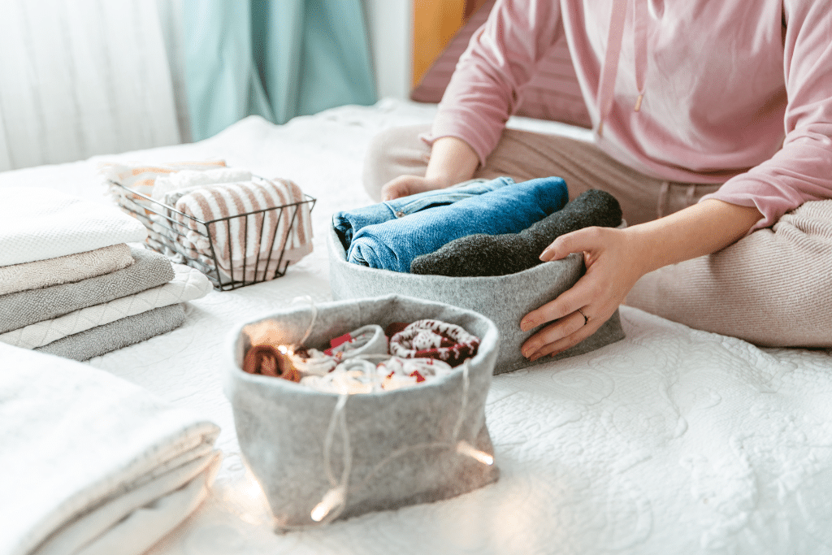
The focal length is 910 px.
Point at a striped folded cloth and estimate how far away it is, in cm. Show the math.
Position in the image: (248, 229)
Opposite edges: (176, 218), (311, 231)
Size in pixels = sqrt((311 - 176)^2 + (231 - 218)^2) = 136 px
True size: about 17.6 cm
Depth = focal length * true size / size in pixels = 910 * 17.6 / 136 = 117.8 cm
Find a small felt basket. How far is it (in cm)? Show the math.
Position in the image: (478, 299)
Opposite edges: (331, 269), (620, 326)
Size in pixels = sqrt((620 - 331)^2 + (326 - 269)^2) = 295 px
True size: about 31.4 cm
Depth = focal length * true size / size in pixels = 910 * 31.4 / 295 = 96.9 cm
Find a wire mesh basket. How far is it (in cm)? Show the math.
Position in the image: (206, 257)
Opposite edges: (122, 209), (284, 250)
Size in pixels = sqrt((284 - 122)^2 + (250 - 209)^2) = 167 px
True size: about 22.2 cm
Depth = focal length * true size / size in pixels = 910 * 22.2 / 167 = 121.0 cm
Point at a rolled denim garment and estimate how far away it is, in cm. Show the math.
Position in the image: (457, 222)
Opposite edges: (347, 257), (566, 191)
Size in pixels = sqrt((566 - 347)^2 + (257 - 191)^2) = 229 px
True size: about 25.9 cm
Depth = focal length * true size / size in pixels = 910 * 25.9 / 229 = 102.9 cm
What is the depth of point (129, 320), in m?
1.046
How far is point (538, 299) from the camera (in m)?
0.975
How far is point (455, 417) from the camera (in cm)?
76.8
